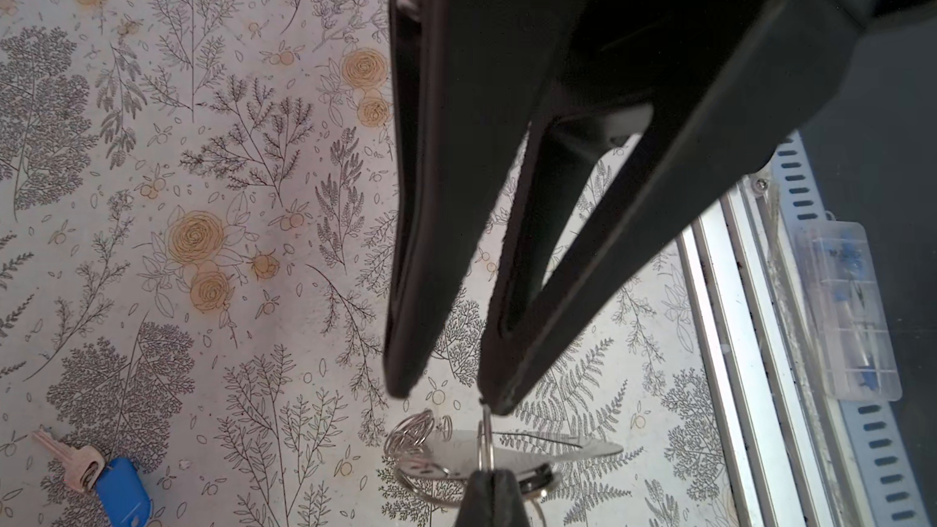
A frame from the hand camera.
Operator: If the blue tag at (122, 496) moves to the left, does it get farther from the gripper? Format: JSON
Robot: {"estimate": true}
Operator: Which sideways direction, as seen in the image, moves the gripper away from the metal rail at (744, 379)? Format: JSON
Robot: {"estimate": "left"}
Operator: Is the metal rail at (744, 379) located up or down from the blue tag at (122, 496), as seen in the picture? Format: JSON
Robot: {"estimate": "up"}
